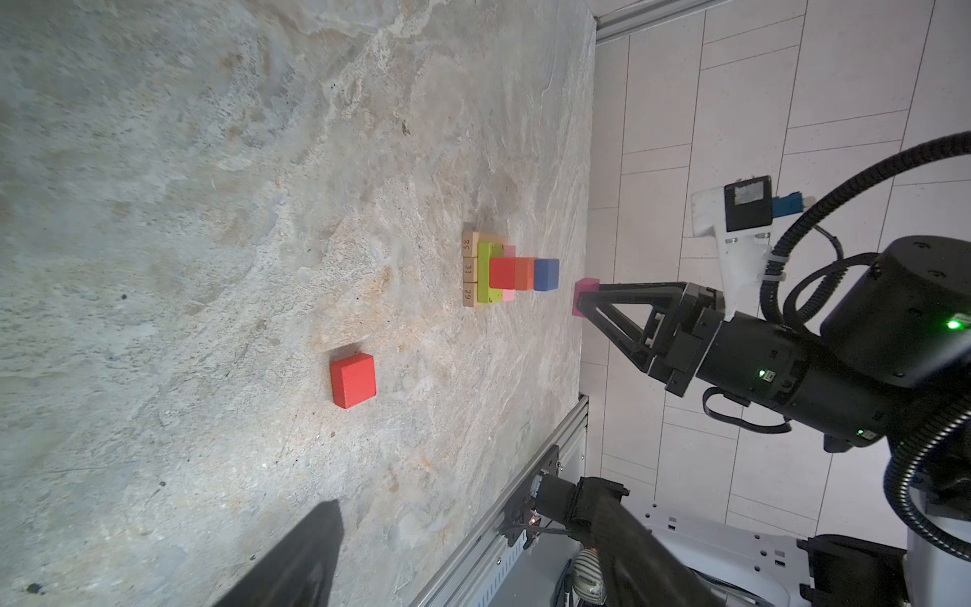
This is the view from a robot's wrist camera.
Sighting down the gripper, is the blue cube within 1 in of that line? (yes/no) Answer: no
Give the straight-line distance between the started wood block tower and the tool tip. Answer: 11.1 in
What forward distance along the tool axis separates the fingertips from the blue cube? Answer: 10.4 in
